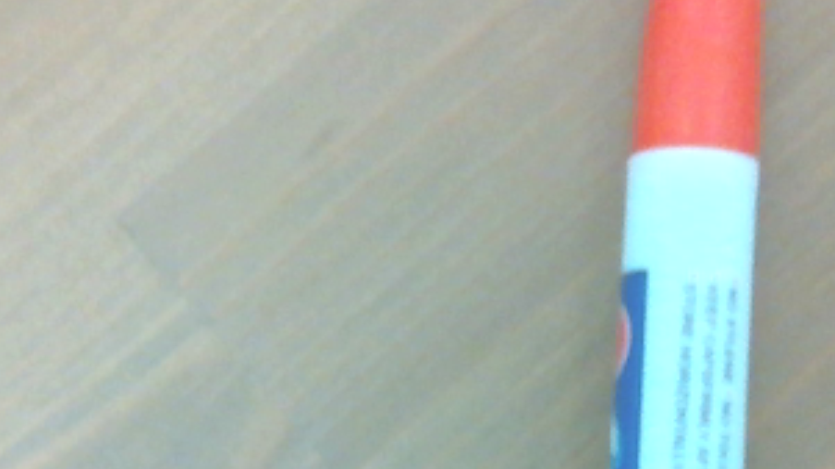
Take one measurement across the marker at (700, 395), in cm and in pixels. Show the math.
Physical size ≈ 1.5 cm
Opposite edges: (617, 392), (747, 397)
Apparent size = √((747 − 617)² + (397 − 392)²) = 130 px
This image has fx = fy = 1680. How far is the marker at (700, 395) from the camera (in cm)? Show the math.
Depth = focal length × physical size / apparent size = 1680 × 1.5 / 130 = 19.4 cm
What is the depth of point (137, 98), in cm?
21.8
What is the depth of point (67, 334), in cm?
21.5
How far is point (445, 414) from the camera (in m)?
0.21
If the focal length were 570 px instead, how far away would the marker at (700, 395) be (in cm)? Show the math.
Depth = focal length × physical size / apparent size = 570 × 1.5 / 130 = 6.6 cm
